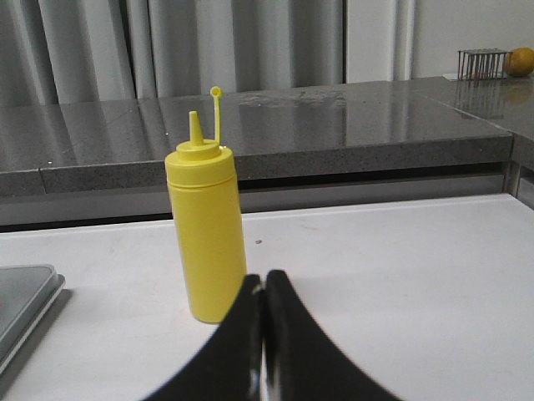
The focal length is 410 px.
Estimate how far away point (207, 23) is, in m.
1.144
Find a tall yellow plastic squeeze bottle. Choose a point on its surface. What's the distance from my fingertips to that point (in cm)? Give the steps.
Where the fingertips would meet: pixel (272, 302), depth ≈ 11.7 cm
Tall yellow plastic squeeze bottle: pixel (206, 242), depth ≈ 35.6 cm
Ahead = object depth - fingertip depth = 35.6 - 11.7 = 23.9 cm
Right of the fingertips ≈ -5.6 cm
Down from the fingertips ≈ 1.2 cm
Distance = √(ahead² + right² + down²) = √(23.9² + (-5.6)² + 1.2²) = 24.6 cm
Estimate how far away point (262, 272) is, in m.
0.459
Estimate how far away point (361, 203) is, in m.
0.606
